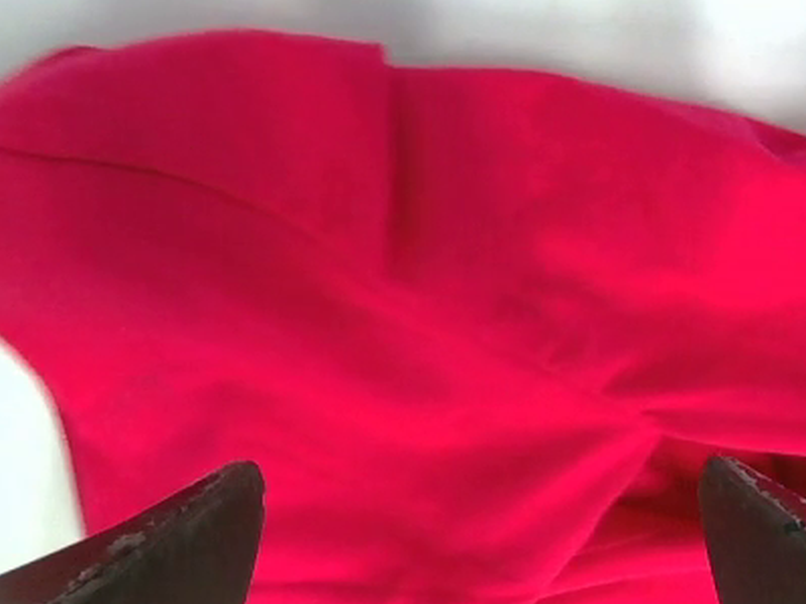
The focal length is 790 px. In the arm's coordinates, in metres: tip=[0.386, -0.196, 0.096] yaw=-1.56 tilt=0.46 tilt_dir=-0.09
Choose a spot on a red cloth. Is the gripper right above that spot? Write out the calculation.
Red cloth: pixel (477, 304)
Going straight down, the gripper lands at: (469, 362)
Gap right in the picture ≈ 0.002 m
Gap up in the picture ≈ 0.015 m
Picture right, in the arm's axes = (cos(yaw), sin(yaw)) = (cos(-1.56), sin(-1.56)) = (0.011, -1.000)
Picture up, in the arm's axes = (-sin(yaw), cos(yaw)) = (1.000, 0.011)
Move = gap right × picture right + gap up × picture up = 0.002 × (0.011, -1.000) + 0.015 × (1.000, 0.011) = (0.015, -0.002) m
New position = tip + move = (0.386, -0.196) + (0.015, -0.002) = (0.401, -0.198) m
Length of the move = √(0.015² + (-0.002)²) = 0.015 m
Lined up (within 0.02 m)? 0.015 < 0.02, so yes
